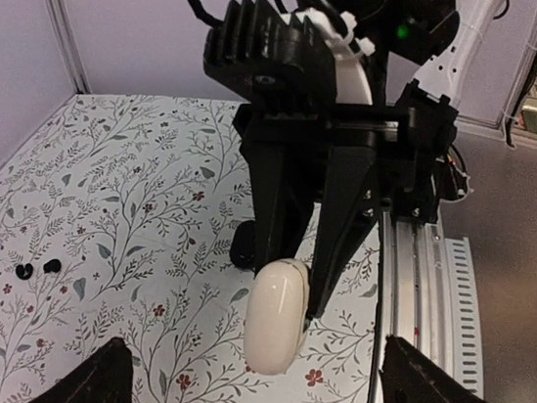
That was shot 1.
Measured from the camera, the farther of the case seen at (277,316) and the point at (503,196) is the point at (503,196).
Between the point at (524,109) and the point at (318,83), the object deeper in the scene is the point at (524,109).
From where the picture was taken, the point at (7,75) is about 516 millimeters away.
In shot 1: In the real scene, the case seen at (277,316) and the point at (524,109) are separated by 841 millimeters, point to point.
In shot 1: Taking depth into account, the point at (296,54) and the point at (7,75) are 734 millimeters apart.
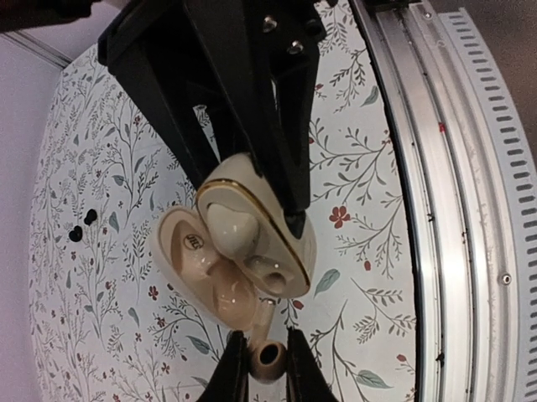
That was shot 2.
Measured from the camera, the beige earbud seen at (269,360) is 73 millimeters away.
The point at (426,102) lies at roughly 229 millimeters from the camera.
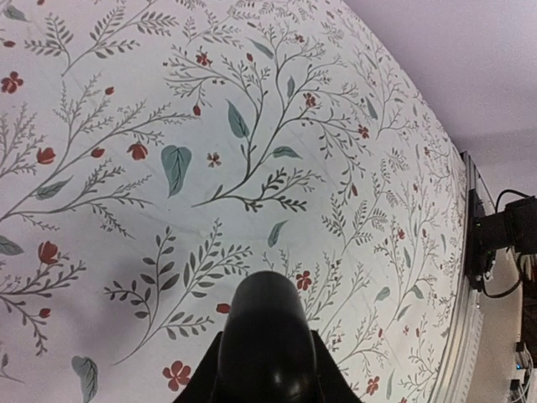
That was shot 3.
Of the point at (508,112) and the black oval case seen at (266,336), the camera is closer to the black oval case seen at (266,336).
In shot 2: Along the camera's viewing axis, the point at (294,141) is 103 millimeters out.
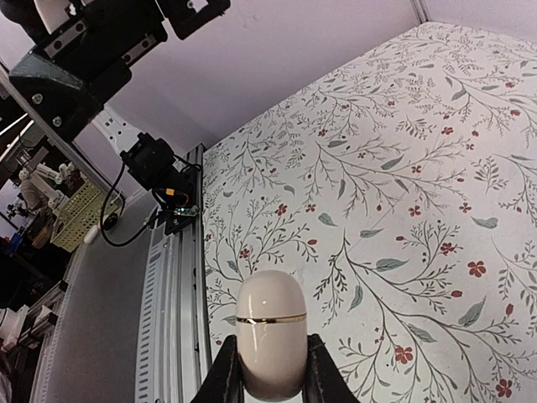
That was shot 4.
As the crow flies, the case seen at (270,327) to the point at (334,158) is 356 millimeters.
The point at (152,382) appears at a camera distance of 288 millimeters.
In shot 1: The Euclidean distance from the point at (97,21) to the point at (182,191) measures 497 millimeters.
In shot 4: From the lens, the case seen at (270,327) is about 72 millimeters away.
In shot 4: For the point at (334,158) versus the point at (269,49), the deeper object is the point at (269,49).
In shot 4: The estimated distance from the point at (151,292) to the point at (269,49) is 590 millimeters.
